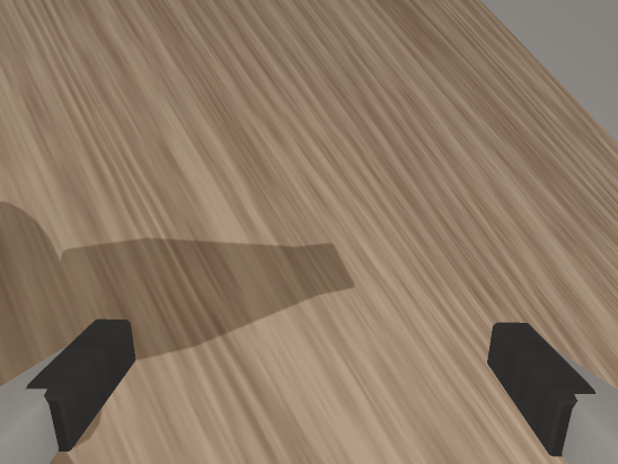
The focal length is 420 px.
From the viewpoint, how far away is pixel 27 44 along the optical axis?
0.515 ft

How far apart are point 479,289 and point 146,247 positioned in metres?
0.13

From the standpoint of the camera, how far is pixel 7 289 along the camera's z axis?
11.3cm

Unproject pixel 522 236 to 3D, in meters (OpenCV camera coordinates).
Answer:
(0.099, 0.002, 0.192)

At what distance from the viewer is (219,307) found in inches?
5.08

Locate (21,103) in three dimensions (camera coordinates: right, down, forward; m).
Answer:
(-0.098, -0.044, 0.144)

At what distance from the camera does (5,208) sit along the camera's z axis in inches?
4.87

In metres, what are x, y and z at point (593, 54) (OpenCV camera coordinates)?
(1.526, -0.947, 2.245)

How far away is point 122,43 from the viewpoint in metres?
0.17

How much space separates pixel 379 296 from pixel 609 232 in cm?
14.9

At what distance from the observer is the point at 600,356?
0.558 feet

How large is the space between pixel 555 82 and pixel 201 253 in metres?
0.27

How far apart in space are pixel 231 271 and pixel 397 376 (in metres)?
0.07

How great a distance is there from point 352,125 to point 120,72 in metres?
0.10

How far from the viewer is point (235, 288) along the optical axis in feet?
0.44

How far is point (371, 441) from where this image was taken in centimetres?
12.3

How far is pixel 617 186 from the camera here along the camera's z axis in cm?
24.2

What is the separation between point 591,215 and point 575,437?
0.19m
